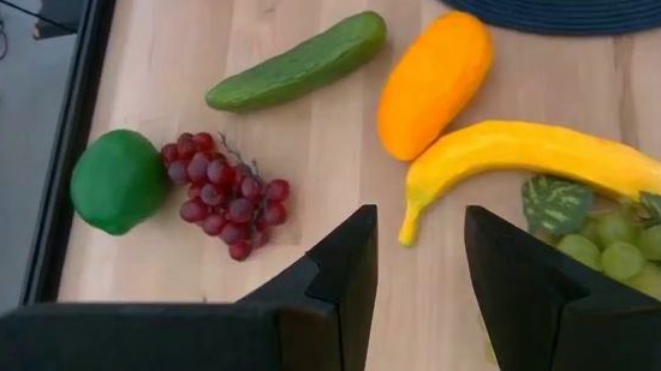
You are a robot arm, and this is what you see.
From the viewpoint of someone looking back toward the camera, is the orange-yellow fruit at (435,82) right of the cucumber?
no

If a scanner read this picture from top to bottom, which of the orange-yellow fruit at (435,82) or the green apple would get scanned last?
the green apple

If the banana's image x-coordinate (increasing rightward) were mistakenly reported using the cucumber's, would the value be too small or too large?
too small

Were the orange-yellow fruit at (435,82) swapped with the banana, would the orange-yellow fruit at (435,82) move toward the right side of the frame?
yes

